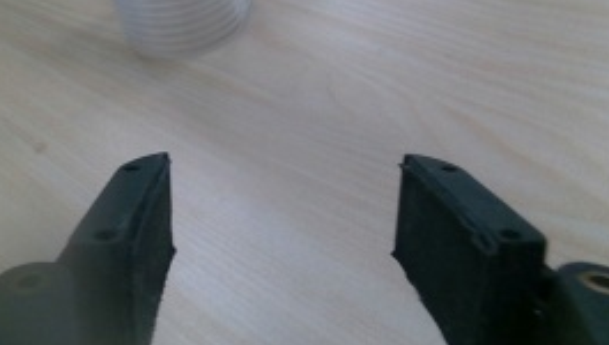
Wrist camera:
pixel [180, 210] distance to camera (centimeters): 18.8
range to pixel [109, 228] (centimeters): 7.3
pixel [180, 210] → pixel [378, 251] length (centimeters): 7.4
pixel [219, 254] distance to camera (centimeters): 17.6
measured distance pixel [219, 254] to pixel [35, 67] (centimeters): 15.4
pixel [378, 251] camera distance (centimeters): 17.5
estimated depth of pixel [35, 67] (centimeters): 24.4
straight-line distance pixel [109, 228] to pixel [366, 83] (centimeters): 16.8
